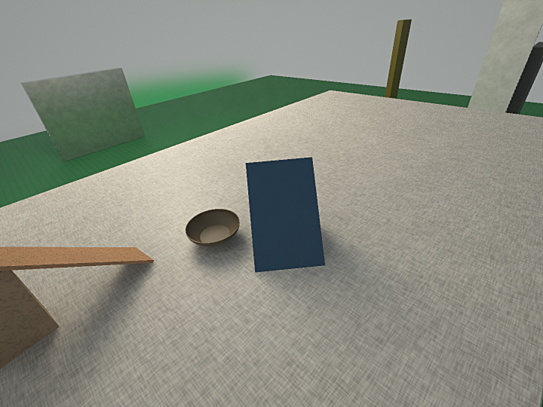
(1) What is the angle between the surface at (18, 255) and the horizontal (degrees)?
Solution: 39
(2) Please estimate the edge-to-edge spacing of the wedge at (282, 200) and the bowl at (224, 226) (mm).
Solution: 25
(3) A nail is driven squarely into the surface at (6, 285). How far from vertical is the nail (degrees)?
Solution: 90
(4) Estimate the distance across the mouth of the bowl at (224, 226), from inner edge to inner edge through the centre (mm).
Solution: 104
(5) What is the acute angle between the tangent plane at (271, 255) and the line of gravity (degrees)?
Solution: 42
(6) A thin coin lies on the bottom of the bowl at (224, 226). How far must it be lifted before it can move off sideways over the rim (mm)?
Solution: 26
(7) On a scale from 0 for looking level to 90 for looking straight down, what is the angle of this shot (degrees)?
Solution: 34
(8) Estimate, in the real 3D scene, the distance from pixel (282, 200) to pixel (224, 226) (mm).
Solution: 155
